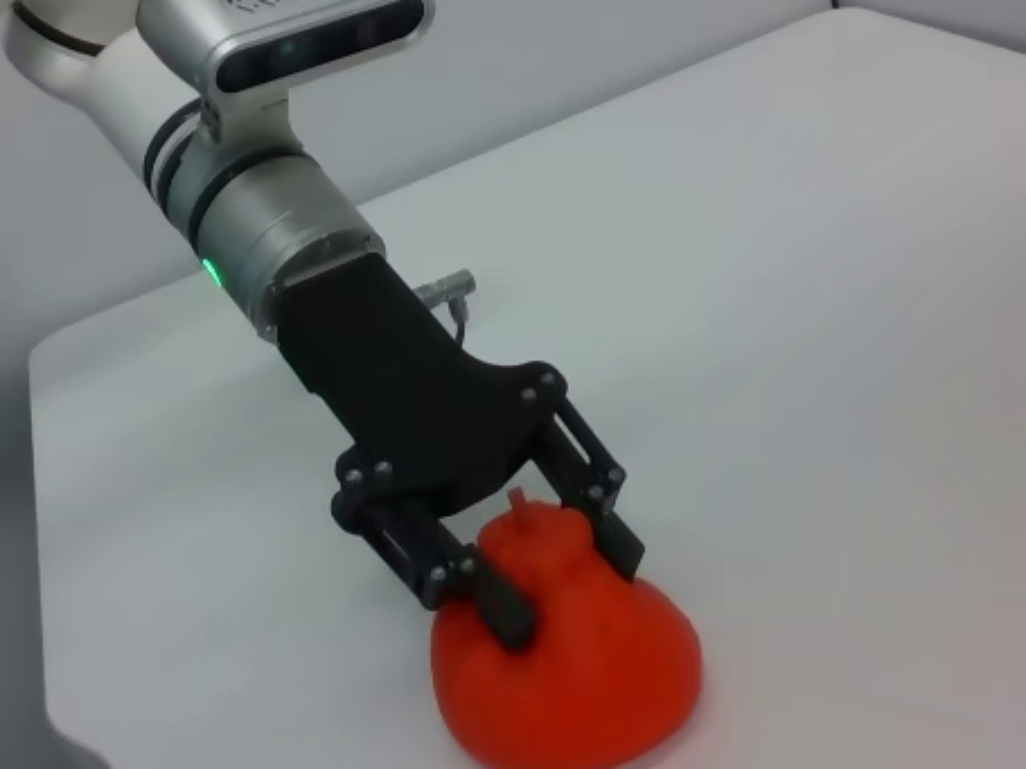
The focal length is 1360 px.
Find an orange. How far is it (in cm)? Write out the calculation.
Position in the image: (582, 670)
Endpoints: (464, 747), (626, 581)
Apparent size = sqrt((626 - 464)^2 + (747 - 581)^2) = 232 px
Actual size: about 7.4 cm
Distance from the camera = focal length * actual size / apparent size = 1360 * 7.4 / 232 = 43.4 cm
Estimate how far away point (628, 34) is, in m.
0.918
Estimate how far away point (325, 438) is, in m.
0.654
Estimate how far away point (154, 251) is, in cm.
87.6
